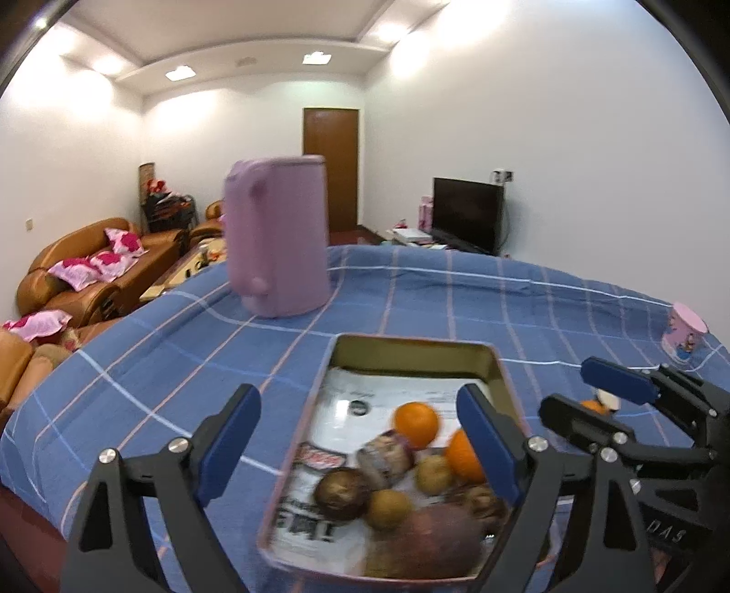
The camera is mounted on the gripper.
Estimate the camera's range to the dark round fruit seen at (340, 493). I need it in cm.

13.1 centimetres or so.

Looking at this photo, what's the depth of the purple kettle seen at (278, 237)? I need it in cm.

I'd say 32.9 centimetres.

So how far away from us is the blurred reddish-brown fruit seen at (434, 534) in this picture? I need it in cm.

Somewhere near 9.6 centimetres.

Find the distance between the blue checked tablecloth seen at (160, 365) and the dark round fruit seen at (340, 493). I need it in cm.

That's roughly 24.3 centimetres.

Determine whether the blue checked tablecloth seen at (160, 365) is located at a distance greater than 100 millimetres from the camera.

Yes.

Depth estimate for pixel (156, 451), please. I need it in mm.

It's 161 millimetres away.

